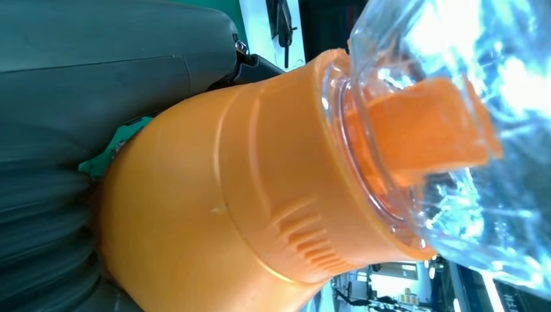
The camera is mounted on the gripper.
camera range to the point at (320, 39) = 1.86 metres
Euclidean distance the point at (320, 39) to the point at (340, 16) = 0.19 metres
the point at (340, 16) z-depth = 1.83 metres
